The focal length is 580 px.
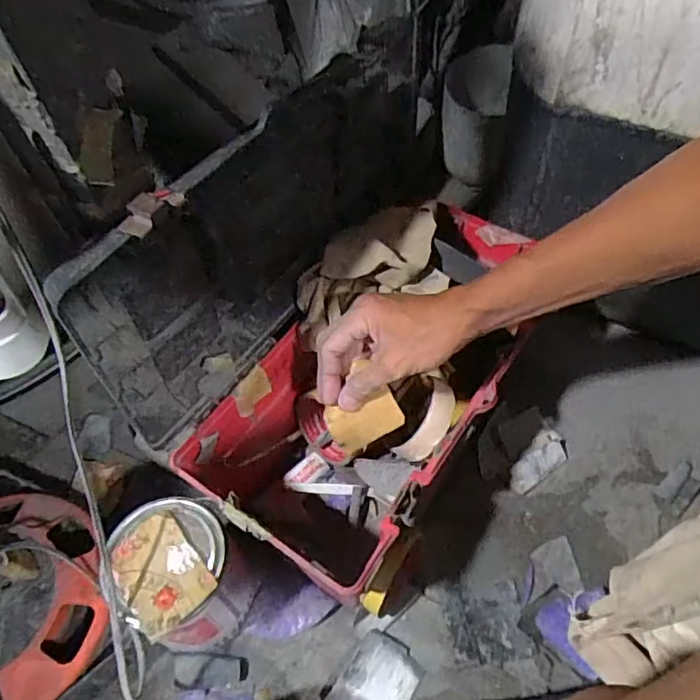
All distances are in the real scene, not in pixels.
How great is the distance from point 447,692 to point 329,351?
32.7 cm

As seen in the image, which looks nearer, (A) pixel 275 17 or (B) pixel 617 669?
(B) pixel 617 669

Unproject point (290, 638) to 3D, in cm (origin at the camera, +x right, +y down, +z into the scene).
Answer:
(-5.7, 27.4, 55.1)

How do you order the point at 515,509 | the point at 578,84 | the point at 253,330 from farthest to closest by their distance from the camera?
1. the point at 515,509
2. the point at 253,330
3. the point at 578,84

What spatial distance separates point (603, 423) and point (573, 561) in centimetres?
17.4

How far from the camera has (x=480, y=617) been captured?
569mm

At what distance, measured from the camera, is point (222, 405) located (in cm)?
52.7

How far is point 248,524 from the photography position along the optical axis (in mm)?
464

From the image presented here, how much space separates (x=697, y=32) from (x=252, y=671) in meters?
0.639

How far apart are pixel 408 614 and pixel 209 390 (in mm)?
292

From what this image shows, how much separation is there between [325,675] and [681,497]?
1.379 ft

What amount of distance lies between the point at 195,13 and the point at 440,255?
715mm

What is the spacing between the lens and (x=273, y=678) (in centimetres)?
53.7

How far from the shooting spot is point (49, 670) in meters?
0.473

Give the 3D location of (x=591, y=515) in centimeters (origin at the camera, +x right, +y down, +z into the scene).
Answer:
(26.1, 17.8, 62.5)

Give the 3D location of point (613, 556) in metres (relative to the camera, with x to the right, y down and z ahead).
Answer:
(0.274, 0.215, 0.602)

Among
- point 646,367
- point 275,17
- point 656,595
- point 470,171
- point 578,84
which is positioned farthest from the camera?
point 275,17

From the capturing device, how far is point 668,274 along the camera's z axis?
39.2 centimetres

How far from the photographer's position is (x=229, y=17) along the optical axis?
3.140 feet

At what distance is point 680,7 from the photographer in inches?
16.11

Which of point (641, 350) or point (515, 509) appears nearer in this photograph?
point (515, 509)

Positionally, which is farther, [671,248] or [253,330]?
[253,330]

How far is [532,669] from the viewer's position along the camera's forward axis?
0.540 metres
